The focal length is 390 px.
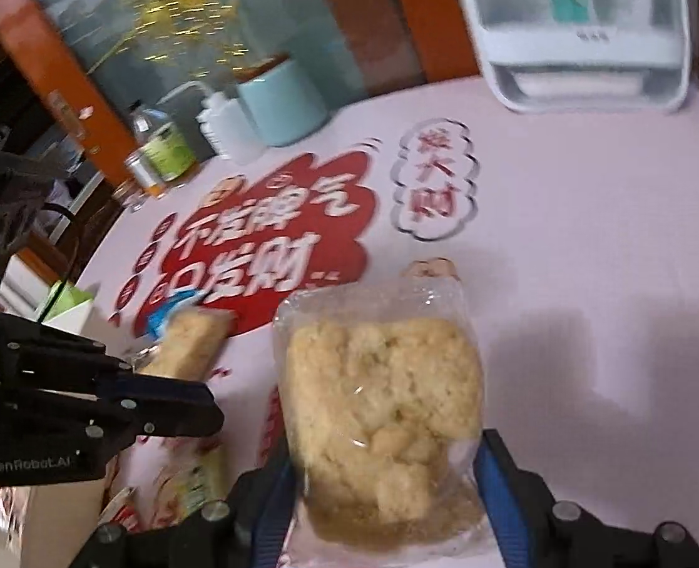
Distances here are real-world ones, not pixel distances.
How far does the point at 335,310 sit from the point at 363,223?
0.843 feet

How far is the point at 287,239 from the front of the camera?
396 mm

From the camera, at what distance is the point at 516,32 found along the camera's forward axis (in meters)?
0.304

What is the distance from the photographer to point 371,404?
0.096 metres

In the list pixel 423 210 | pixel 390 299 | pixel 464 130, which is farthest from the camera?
pixel 464 130

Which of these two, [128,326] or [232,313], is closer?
[232,313]

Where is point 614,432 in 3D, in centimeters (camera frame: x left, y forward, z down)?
(-14.5, 16.1, 7.8)

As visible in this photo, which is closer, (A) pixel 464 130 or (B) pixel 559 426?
(B) pixel 559 426

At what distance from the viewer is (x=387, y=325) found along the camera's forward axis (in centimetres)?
10.6

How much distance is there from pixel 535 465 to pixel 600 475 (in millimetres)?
38

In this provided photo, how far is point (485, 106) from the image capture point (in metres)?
0.433

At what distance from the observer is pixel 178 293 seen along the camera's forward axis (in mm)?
405

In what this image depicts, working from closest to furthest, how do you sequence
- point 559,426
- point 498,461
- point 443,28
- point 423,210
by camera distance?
point 498,461, point 559,426, point 423,210, point 443,28

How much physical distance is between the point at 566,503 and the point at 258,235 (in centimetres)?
40.8

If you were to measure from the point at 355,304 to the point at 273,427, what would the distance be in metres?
0.182

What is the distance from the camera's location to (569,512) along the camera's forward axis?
62mm

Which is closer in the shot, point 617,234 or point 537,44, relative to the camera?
point 617,234

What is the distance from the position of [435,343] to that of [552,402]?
13.7 cm

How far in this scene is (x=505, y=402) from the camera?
0.202m

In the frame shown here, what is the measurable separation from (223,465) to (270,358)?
0.095 meters

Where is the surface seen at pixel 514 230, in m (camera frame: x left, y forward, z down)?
(-0.129, 0.283, -0.045)

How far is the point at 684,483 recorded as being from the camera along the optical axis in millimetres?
123

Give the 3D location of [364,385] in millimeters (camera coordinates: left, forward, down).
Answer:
(-4, 99, 27)
